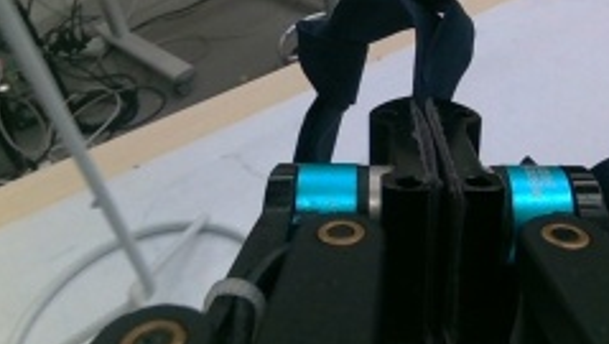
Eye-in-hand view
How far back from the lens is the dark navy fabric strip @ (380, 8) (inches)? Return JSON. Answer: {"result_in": 4.4}
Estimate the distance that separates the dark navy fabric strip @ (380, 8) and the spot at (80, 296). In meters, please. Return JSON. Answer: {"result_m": 0.252}
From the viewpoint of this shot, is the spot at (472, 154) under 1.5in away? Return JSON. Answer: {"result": false}
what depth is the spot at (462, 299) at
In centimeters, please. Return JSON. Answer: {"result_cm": 8.1}
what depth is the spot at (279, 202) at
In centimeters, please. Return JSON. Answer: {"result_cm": 8.7}
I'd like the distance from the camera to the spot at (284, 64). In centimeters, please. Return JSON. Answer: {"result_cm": 169.6}
